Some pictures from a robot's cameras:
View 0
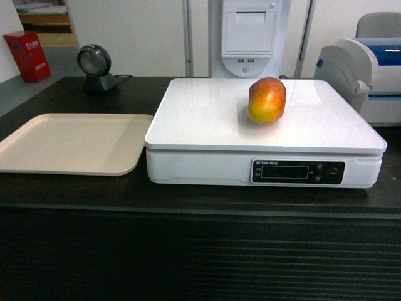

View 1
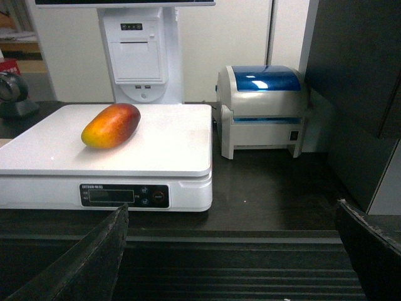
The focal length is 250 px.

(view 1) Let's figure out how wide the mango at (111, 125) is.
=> About 5.7 cm.
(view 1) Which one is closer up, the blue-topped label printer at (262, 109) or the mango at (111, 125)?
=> The mango.
